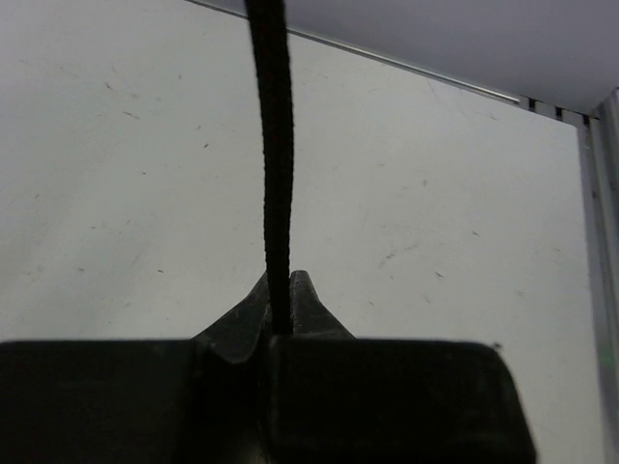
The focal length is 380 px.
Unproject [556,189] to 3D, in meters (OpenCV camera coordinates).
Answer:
(0.213, -0.038, 0.315)

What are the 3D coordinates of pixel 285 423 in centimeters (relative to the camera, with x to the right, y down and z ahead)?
(-0.1, 1.5, 3.0)

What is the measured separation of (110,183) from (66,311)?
9.6 cm

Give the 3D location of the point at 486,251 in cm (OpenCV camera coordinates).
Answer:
(13.1, 1.2, 26.9)

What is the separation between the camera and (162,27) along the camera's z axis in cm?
38.1

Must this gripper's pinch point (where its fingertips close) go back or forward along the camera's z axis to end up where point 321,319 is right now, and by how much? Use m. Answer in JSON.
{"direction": "back", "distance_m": 0.056}

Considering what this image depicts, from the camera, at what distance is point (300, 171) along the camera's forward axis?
0.291m

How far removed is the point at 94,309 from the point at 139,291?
2.6 centimetres

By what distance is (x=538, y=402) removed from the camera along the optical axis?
0.702 feet

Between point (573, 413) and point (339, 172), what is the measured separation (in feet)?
0.694

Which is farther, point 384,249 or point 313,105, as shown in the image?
point 313,105

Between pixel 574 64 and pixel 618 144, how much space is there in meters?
0.098

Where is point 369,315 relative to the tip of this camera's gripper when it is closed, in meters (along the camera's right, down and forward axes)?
(0.047, 0.032, 0.082)

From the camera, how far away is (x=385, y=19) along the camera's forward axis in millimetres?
418

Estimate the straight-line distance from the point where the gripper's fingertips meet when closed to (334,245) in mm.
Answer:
111

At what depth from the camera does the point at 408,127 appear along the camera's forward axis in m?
0.338

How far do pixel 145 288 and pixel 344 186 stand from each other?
0.514 ft

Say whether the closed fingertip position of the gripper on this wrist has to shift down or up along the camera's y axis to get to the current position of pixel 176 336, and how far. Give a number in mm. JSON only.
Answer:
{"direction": "down", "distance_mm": 40}

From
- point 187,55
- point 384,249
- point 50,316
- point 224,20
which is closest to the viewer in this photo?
point 50,316

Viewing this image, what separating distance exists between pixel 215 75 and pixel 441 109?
0.214 meters

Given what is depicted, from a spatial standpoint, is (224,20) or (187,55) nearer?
(187,55)

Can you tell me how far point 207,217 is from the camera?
0.258m

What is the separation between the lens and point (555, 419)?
21.0 cm

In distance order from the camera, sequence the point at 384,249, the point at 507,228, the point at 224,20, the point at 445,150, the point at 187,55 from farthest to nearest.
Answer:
1. the point at 224,20
2. the point at 187,55
3. the point at 445,150
4. the point at 507,228
5. the point at 384,249

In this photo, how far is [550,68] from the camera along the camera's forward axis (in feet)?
1.316

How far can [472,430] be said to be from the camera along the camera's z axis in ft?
0.097
